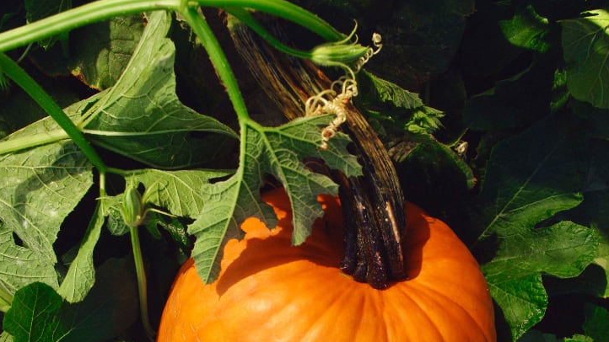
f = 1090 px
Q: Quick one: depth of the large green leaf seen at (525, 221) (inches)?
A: 38.3 in
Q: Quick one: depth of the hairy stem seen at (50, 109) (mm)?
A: 840 mm
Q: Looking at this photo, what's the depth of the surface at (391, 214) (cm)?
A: 87.5 cm
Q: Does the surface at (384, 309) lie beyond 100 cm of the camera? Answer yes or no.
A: No
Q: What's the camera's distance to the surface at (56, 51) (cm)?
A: 94.9 cm
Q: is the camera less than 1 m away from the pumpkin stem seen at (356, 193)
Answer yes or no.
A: Yes
